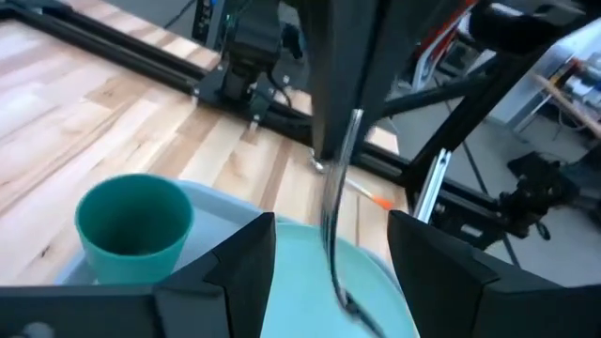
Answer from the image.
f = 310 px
* **teal cup position in the image:** [134, 223]
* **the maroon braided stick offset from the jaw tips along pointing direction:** Not in this picture
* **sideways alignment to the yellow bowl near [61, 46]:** Not found
